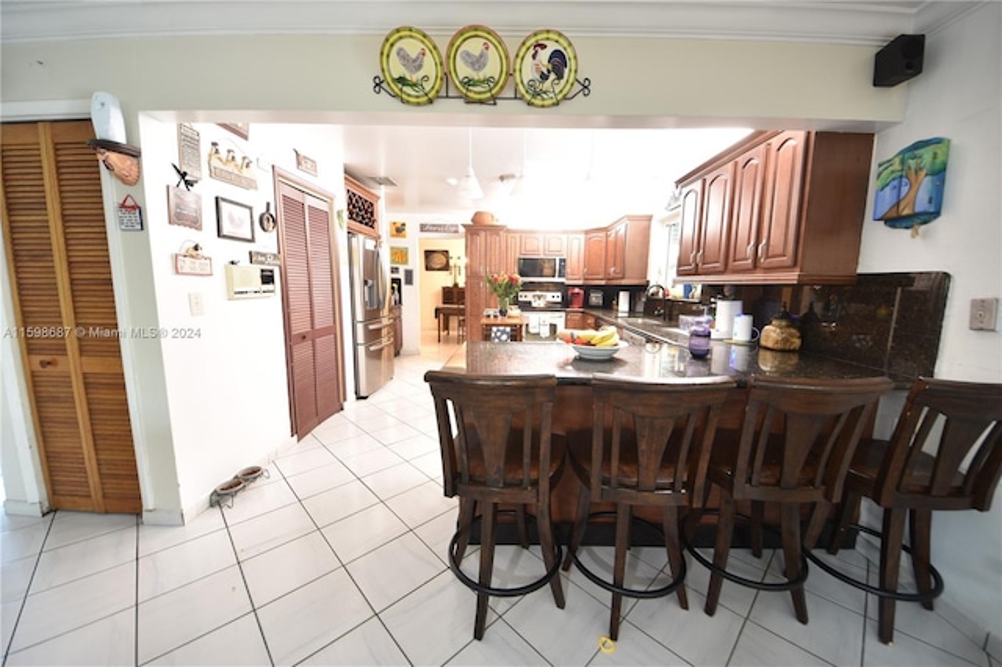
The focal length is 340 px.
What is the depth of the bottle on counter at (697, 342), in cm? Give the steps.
Opposite edges: (699, 325), (699, 359)
Physical size ≈ 18.5 cm
Size in pixels = 359 - 325 = 34 px
Distance = focal length · physical size / size in pixels = 340 · 18.5 / 34 = 185.0 cm
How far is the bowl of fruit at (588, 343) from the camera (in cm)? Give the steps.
Opposite edges: (558, 340), (619, 335)
Physical size ≈ 32.1 cm
Size in pixels = √((619 - 558)² + (340 - 335)²) = 61 px
Distance = focal length · physical size / size in pixels = 340 · 32.1 / 61 = 178.9 cm
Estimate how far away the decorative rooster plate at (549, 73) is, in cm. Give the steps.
Opposite edges: (545, 29), (545, 107)
Physical size ≈ 34.5 cm
Size in pixels = 107 - 29 = 78 px
Distance = focal length · physical size / size in pixels = 340 · 34.5 / 78 = 150.4 cm
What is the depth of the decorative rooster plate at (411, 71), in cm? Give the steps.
Opposite edges: (411, 27), (411, 105)
Physical size ≈ 34.8 cm
Size in pixels = 105 - 27 = 78 px
Distance = focal length · physical size / size in pixels = 340 · 34.8 / 78 = 151.7 cm
